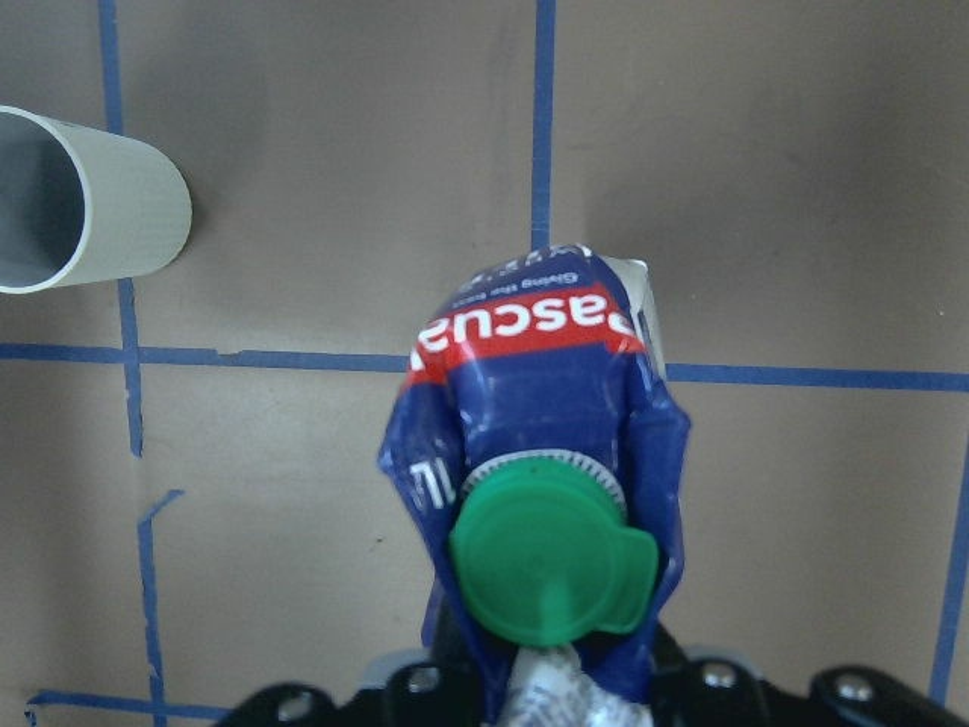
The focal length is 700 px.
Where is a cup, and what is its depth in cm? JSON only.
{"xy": [96, 205], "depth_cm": 31.0}
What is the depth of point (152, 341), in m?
0.419
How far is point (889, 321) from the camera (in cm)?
37.0
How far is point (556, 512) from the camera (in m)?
0.119
